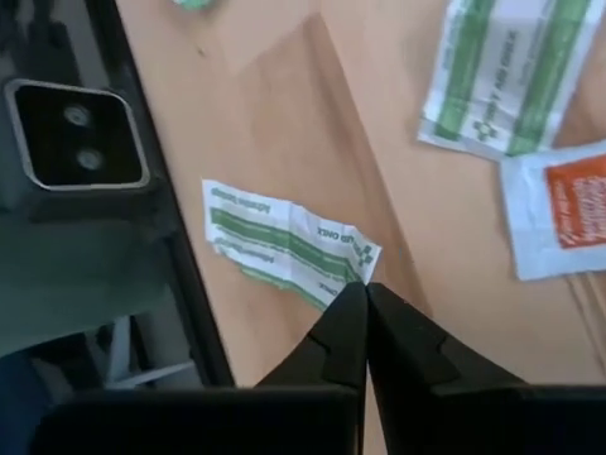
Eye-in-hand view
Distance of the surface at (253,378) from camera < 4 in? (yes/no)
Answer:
No
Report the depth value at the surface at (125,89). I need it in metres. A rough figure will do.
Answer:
0.19
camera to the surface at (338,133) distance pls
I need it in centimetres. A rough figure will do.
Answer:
13
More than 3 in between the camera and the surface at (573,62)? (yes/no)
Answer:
Yes
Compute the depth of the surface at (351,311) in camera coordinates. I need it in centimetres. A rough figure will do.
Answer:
9
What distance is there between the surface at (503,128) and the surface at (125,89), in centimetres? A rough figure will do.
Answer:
16
